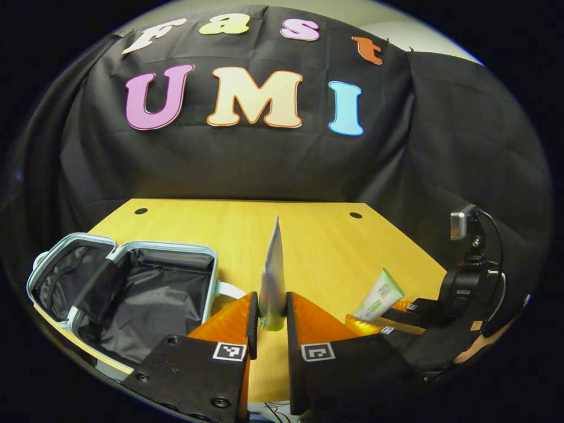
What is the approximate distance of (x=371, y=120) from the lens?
0.625m

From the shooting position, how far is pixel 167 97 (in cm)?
44.4

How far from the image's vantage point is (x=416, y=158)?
632 mm

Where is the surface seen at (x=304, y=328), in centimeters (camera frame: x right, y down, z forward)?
(1.3, 7.2, 8.4)

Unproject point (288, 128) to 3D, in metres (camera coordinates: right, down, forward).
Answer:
(0.025, -0.338, 0.613)

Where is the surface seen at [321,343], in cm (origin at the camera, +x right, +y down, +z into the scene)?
(1.9, 6.7, 6.3)

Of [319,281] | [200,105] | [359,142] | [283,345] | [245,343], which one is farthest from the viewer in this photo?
[359,142]

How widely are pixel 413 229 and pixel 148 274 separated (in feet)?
3.265

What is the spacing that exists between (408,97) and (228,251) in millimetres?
1003

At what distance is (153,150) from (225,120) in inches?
12.01

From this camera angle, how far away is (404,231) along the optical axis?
75.0 centimetres

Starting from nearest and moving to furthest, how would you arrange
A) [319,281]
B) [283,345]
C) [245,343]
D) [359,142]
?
[245,343] < [283,345] < [319,281] < [359,142]

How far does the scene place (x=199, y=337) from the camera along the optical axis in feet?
0.221

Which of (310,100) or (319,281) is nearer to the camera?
(319,281)

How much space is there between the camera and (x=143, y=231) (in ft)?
1.483

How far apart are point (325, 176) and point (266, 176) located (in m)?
0.235

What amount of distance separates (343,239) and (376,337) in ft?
1.568

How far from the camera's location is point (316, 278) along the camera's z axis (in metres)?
0.370

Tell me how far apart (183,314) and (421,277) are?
544 mm

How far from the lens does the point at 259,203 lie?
2.327 feet

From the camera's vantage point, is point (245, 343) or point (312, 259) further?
point (312, 259)

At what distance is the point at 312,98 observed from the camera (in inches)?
22.53
